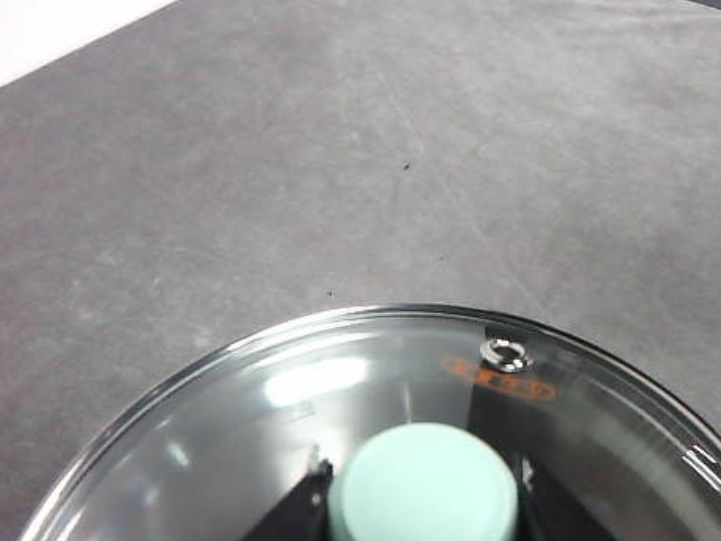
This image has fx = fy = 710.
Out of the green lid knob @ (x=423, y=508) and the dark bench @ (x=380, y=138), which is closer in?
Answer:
The green lid knob
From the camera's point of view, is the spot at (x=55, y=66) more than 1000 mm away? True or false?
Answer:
False
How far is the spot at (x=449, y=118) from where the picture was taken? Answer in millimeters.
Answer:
Roughly 513 mm
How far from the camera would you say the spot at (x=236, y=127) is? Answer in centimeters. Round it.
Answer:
Roughly 50 cm
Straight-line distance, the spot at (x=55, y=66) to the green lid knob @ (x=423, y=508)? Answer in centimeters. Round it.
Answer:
Roughly 55 cm
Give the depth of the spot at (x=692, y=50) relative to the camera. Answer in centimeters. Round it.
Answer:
Roughly 58 cm
